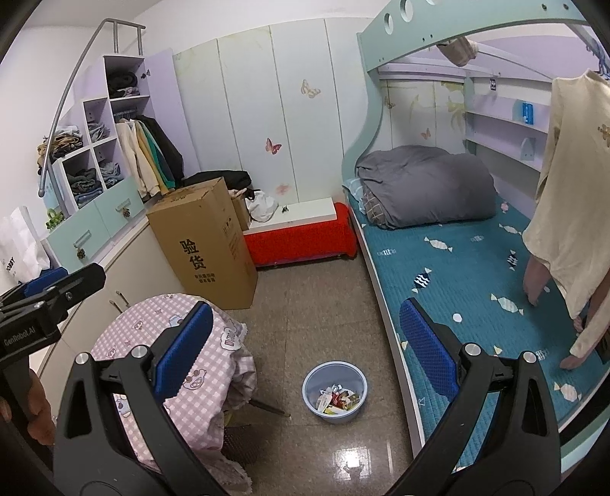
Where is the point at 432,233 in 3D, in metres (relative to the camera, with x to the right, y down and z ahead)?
(0.701, -0.008, 1.183)

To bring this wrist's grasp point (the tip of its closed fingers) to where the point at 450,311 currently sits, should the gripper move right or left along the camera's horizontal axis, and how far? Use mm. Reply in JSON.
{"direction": "right", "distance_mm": 549}

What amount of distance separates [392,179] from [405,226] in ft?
0.91

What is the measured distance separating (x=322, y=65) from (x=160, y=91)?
1258 mm

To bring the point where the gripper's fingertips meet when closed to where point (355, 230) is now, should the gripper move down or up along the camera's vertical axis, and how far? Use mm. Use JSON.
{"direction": "up", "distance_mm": 67}

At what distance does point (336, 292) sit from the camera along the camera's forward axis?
5.090 ft

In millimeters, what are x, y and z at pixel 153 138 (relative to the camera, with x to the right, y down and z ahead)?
(-1061, -666, 1274)

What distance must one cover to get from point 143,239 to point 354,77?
1782mm

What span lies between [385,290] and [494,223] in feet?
2.99

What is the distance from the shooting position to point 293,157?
1746mm

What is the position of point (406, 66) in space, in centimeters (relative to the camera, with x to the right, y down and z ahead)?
(73.8, -125.3, 129.8)

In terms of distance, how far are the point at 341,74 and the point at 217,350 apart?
1765 mm

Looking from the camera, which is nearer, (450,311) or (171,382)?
(171,382)

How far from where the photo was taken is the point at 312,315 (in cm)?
141.6

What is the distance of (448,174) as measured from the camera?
115.1 centimetres

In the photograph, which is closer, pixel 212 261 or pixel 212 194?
pixel 212 194

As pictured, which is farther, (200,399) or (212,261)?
(212,261)

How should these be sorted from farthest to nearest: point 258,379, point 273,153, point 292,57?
point 273,153 > point 292,57 > point 258,379

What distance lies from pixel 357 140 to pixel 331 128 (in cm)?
21.8

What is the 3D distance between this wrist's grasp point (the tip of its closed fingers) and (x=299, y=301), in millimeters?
1465

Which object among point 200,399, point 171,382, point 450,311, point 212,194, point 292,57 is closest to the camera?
point 171,382

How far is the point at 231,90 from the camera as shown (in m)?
1.45

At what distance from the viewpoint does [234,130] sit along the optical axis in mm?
1614

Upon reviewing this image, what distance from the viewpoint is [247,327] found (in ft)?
4.61

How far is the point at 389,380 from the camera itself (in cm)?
94.2

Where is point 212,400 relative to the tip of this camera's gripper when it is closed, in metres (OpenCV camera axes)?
(-0.198, 0.309, 0.242)

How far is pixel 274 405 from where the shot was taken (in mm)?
929
